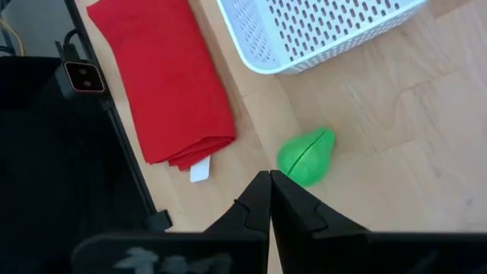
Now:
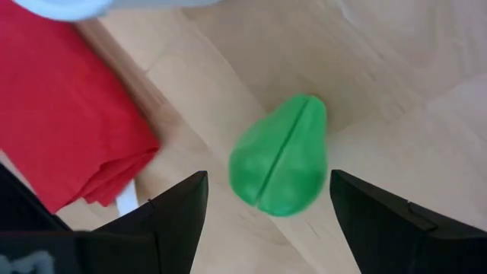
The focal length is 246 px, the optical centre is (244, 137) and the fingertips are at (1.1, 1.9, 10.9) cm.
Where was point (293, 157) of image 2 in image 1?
[311, 155]
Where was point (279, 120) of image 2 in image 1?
[308, 137]
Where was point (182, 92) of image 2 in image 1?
[259, 112]
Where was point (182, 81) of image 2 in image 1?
[261, 106]
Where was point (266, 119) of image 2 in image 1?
[301, 136]
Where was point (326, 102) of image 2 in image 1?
[336, 136]
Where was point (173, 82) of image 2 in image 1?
[256, 106]
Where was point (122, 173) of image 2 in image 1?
[205, 149]
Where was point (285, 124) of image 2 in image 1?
[311, 139]
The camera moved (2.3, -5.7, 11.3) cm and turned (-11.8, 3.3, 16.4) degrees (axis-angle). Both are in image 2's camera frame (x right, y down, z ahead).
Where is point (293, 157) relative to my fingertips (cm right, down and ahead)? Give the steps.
In image 1: (311, 155)
Lens distortion: small
Without the rotation = (311, 155) rotated by (11.8, -3.3, -16.4) degrees = (292, 87)
Shift in y = 87 - 157 = -70 px
Pixels from centre = 87 - 137 = -50 px
Depth = (focal length * move down - pixels from centre * move ahead) / shift = (246 * (-5.7) - (-50) * 11.3) / (-70) = (-1402.2 - (-565)) / (-70) = -837.2 / (-70) = 12.0 cm
Right of the camera = (x - centre x) * depth / focal length = (293 - 244) * 12.0 / 246 = 2.4 cm
Down from the camera = (y - centre y) * depth / focal length = (157 - 137) * 12.0 / 246 = 1.0 cm
From the fingertips = (right, down, depth) - fingertips = (2.4, 1.0, 12.0) - (1.1, 1.9, 10.9) = (1.3, -0.9, 1.1) cm
Would closing now pinch that exact spot? maybe
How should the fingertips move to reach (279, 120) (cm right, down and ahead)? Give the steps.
In image 1: (308, 137)
Lens distortion: small
Without the rotation = (308, 137) rotated by (11.8, -3.3, -16.4) degrees = (285, 70)
Shift in y = 70 - 120 = -50 px
Pixels from centre = 70 - 137 = -67 px
Depth = (focal length * move down - pixels from centre * move ahead) / shift = (246 * (-5.7) - (-67) * 11.3) / (-50) = (-1402.2 - (-757.1)) / (-50) = -645.1 / (-50) = 12.9 cm
Right of the camera = (x - centre x) * depth / focal length = (279 - 244) * 12.9 / 246 = 1.8 cm
Down from the camera = (y - centre y) * depth / focal length = (120 - 137) * 12.9 / 246 = -0.9 cm
From the fingertips = (right, down, depth) - fingertips = (1.8, -0.9, 12.9) - (1.1, 1.9, 10.9) = (0.7, -2.8, 2.0) cm
Would closing now pinch that exact spot? no
